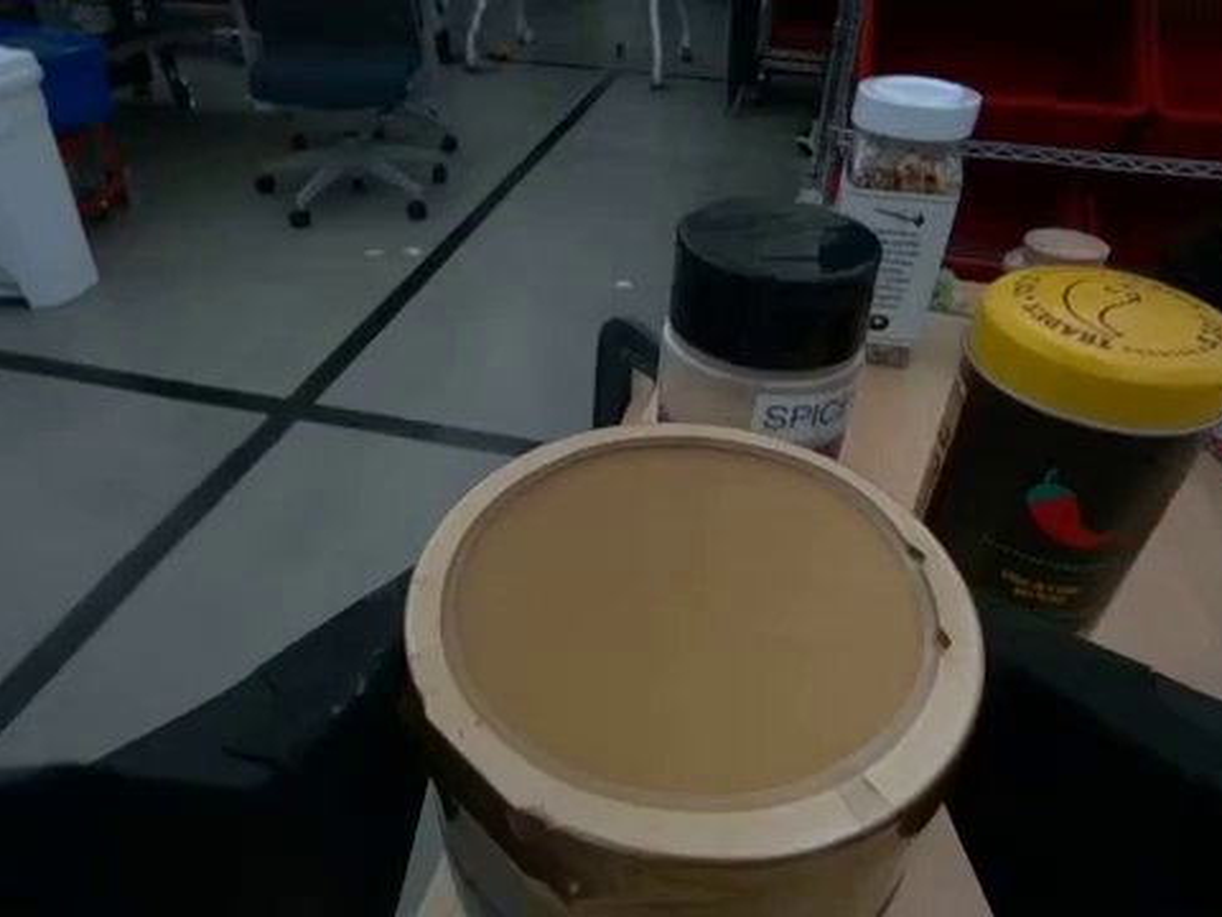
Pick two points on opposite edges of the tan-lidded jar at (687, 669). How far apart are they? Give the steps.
Actual size ~ 5.5 cm
Endpoints: (408, 669), (983, 669)
Apparent size = 983 - 408 = 575 px
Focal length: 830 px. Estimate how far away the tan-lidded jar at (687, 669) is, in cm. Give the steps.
Depth = focal length * actual size / apparent size = 830 * 5.5 / 575 = 7.9 cm
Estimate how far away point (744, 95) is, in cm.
412.5
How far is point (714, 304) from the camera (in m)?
0.17
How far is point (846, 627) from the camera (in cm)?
8.6
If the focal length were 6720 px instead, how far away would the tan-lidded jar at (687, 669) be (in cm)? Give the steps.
Depth = focal length * actual size / apparent size = 6720 * 5.5 / 575 = 64.3 cm
